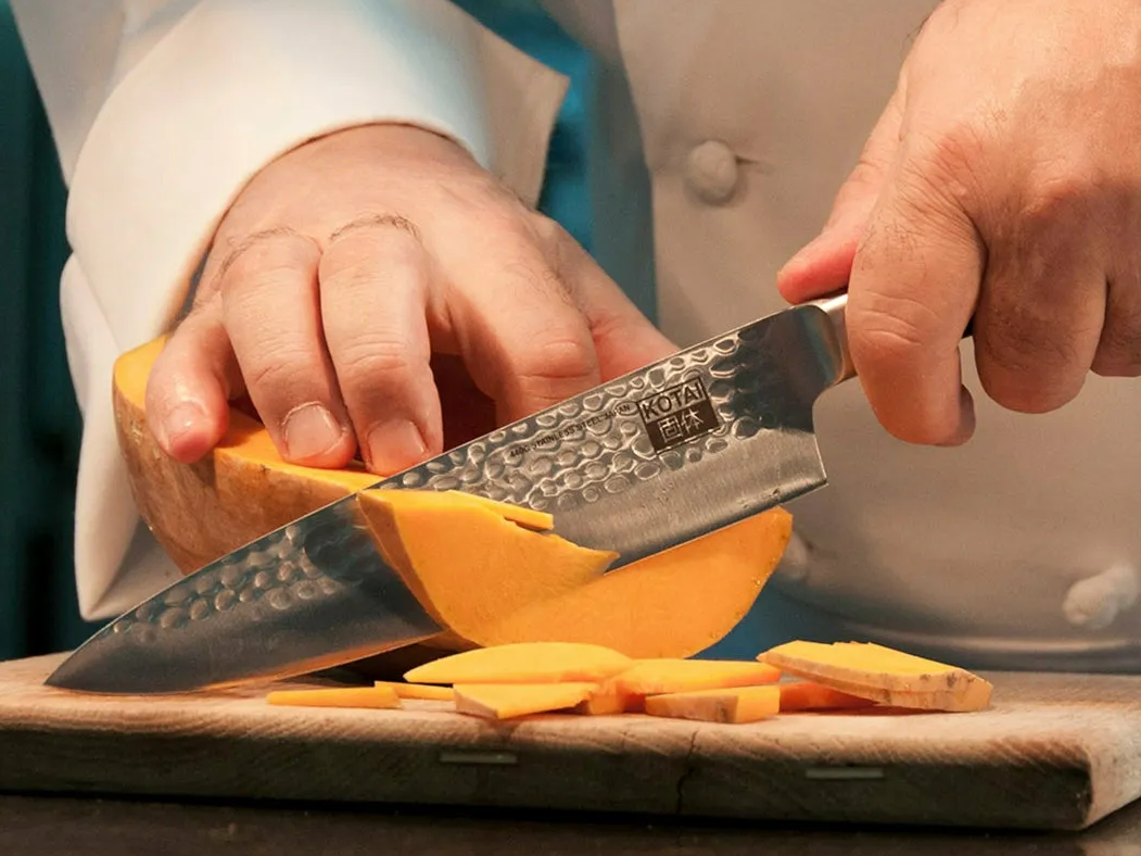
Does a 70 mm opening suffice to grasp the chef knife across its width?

yep

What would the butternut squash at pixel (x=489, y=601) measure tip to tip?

roughly 164 mm

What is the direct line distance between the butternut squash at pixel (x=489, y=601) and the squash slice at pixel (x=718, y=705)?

roughly 79 mm

